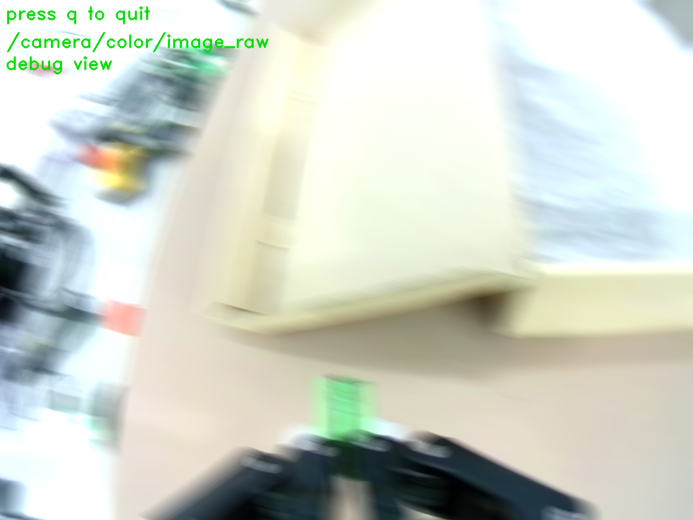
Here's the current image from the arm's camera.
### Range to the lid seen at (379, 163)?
23.7 centimetres

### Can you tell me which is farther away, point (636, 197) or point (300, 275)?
point (300, 275)

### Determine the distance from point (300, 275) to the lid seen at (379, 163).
9.7 centimetres

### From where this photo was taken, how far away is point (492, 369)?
24.1 centimetres

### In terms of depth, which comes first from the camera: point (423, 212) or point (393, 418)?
point (423, 212)

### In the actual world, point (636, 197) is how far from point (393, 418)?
20.5 centimetres

